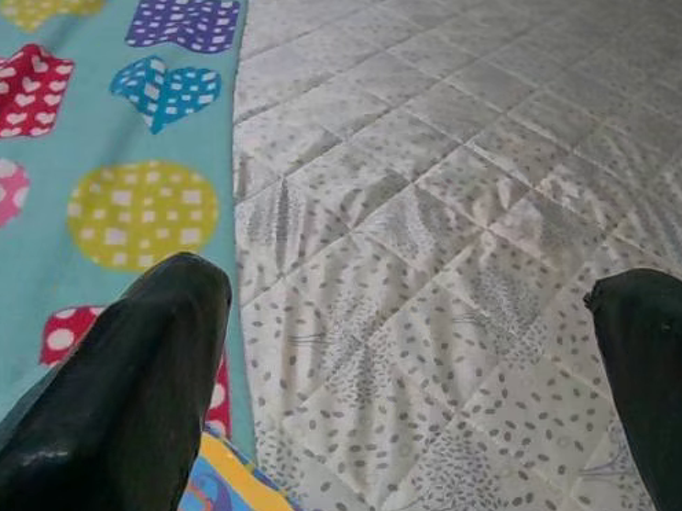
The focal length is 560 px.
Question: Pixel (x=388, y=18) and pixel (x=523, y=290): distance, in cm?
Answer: 49.9 cm

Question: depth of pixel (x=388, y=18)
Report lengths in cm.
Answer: 82.7 cm

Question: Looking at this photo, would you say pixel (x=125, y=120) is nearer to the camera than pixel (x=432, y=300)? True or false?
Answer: false

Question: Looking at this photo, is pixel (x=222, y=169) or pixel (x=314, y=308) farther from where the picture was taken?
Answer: pixel (x=222, y=169)

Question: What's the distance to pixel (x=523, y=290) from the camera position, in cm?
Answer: 52.3 cm

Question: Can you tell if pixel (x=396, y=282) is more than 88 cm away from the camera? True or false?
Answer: false

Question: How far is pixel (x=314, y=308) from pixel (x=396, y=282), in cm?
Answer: 8.2 cm

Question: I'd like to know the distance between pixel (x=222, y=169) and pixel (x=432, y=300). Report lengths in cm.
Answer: 24.9 cm

